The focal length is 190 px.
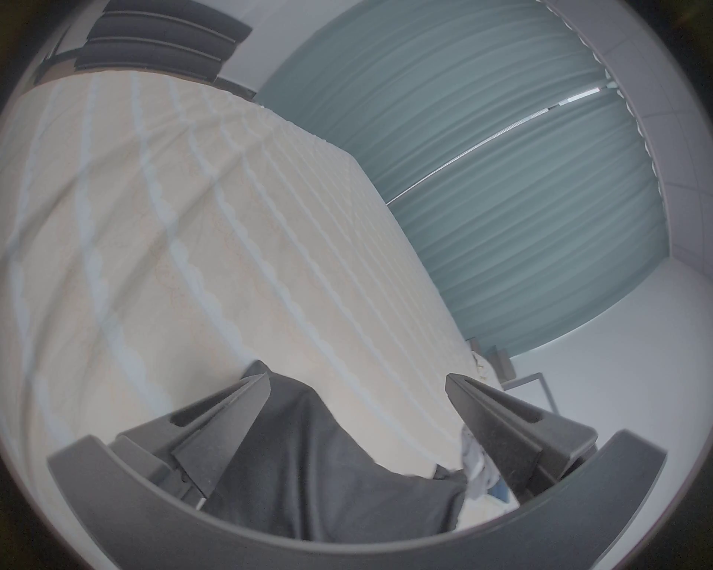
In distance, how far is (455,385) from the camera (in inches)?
2.99

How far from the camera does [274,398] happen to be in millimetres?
135

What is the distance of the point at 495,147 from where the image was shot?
89.7cm

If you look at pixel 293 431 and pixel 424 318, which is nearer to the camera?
pixel 293 431

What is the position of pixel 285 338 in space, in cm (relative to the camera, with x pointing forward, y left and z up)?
(18.2, 7.0, -5.4)

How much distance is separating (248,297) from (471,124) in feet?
5.007

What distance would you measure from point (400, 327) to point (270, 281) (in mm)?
306

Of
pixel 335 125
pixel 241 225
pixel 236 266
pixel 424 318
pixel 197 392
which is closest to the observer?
pixel 197 392

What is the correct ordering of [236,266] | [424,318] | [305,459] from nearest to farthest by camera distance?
[305,459], [236,266], [424,318]

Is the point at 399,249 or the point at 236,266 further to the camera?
the point at 399,249

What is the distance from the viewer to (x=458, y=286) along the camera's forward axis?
4.405 ft

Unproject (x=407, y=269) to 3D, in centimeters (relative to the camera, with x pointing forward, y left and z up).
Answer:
(69.7, -19.5, 5.4)

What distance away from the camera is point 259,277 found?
0.189 meters

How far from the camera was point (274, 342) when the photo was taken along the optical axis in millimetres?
171

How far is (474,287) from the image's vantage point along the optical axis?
130.1 cm

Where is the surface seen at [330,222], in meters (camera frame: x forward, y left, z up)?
(0.372, 0.049, 0.124)

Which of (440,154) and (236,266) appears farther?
(440,154)

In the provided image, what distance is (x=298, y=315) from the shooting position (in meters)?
0.209

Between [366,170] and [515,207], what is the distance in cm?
106.6

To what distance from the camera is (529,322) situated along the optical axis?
122.7 centimetres

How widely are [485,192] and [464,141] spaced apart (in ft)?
1.170

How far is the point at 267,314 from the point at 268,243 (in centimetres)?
9.2

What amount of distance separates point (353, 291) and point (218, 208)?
0.230 metres
